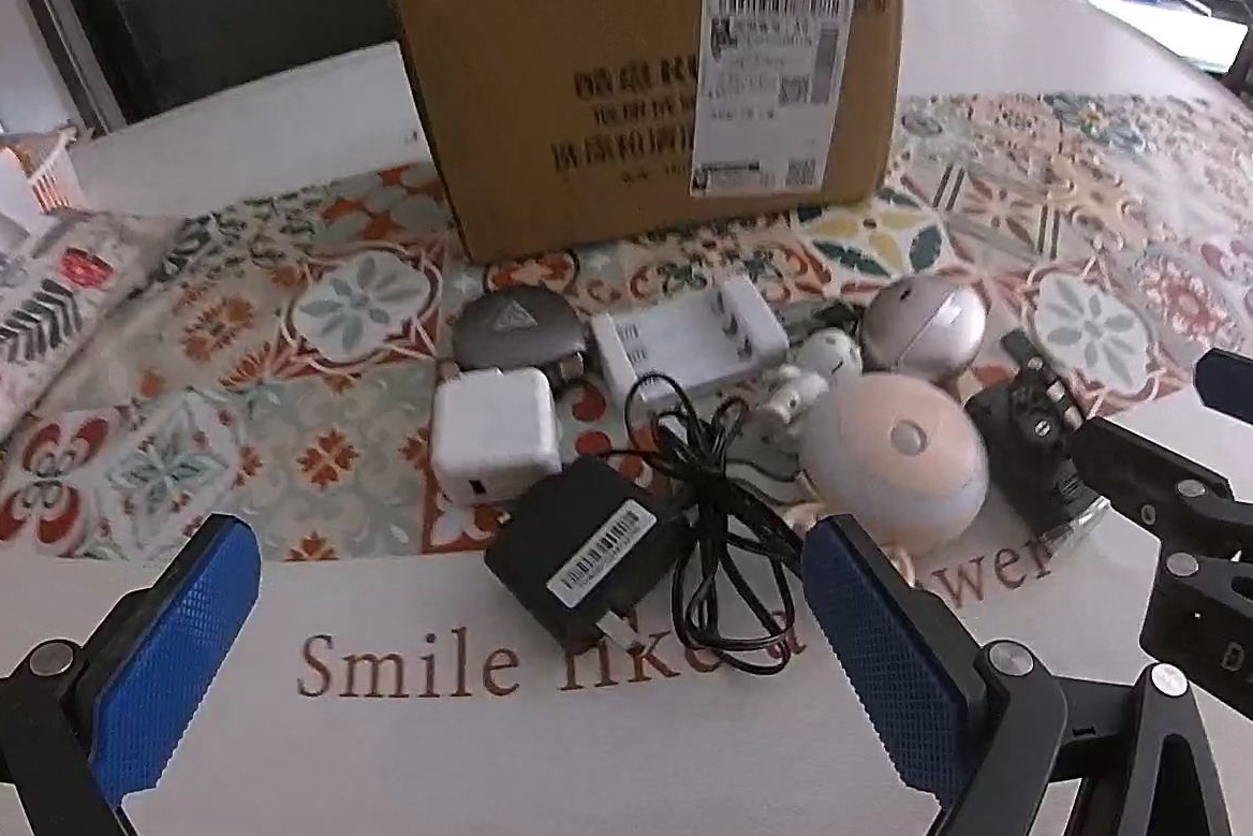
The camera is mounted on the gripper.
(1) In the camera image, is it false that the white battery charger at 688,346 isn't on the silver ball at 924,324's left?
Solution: yes
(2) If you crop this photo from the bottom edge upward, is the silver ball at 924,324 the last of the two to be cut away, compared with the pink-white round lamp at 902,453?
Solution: yes
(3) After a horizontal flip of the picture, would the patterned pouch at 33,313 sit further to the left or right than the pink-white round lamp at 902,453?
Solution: right
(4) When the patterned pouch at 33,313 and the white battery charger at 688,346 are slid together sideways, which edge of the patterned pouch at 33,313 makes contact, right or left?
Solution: right
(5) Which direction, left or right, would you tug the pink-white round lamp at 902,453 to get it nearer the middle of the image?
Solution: left
